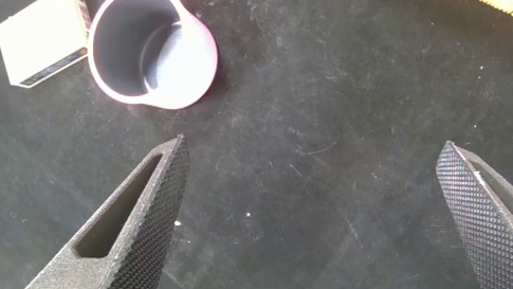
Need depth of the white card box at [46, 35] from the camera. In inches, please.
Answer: Maybe 12.6 inches.
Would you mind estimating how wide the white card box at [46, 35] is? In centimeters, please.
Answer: Maybe 6.7 centimeters.
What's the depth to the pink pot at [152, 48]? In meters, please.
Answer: Maybe 0.308 meters.
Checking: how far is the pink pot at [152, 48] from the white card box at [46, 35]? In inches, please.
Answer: That's roughly 4.3 inches.
